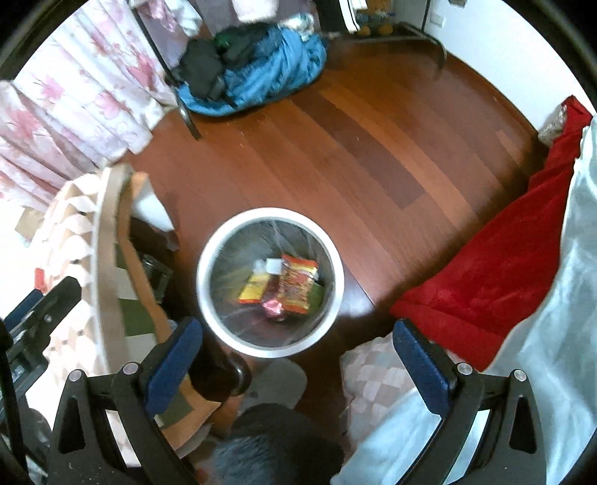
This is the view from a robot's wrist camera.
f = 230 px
Prompt: What's nearer the camera in this picture, the person near x=276, y=448 or the orange snack packet near x=298, y=283? Use a full sentence.
Response: Weighing the person near x=276, y=448 against the orange snack packet near x=298, y=283 for camera distance, the nearer is the person.

Prompt: What's nearer the camera in this picture, the surface at x=125, y=206 or the surface at x=320, y=386? Use a full sentence.
Response: Weighing the surface at x=125, y=206 against the surface at x=320, y=386 for camera distance, the nearer is the surface at x=125, y=206.

Prompt: What's nearer the camera in this picture, the surface at x=466, y=323 or the surface at x=123, y=243? Use a full sentence.
Response: Weighing the surface at x=466, y=323 against the surface at x=123, y=243 for camera distance, the nearer is the surface at x=466, y=323.

Prompt: What's nearer the camera in this picture, the surface at x=383, y=310 or the surface at x=431, y=108? Use a full sentence.
Response: Weighing the surface at x=383, y=310 against the surface at x=431, y=108 for camera distance, the nearer is the surface at x=383, y=310.

Prompt: Measure the surface at x=320, y=386 to the person near x=276, y=448, straight line. Measure in m. Use a full sentence.
Response: The distance from the surface at x=320, y=386 to the person near x=276, y=448 is 0.432 m.

Prompt: Can you measure the surface at x=126, y=227 to the orange snack packet near x=298, y=283, in m? Use a full sentence.
Response: In the real scene, the surface at x=126, y=227 and the orange snack packet near x=298, y=283 are separated by 0.433 m, point to point.

Prompt: Estimate the distance between the camera and the surface at x=126, y=227. Measure in m. Use a full sentence.
Response: The distance from the camera to the surface at x=126, y=227 is 0.443 m.

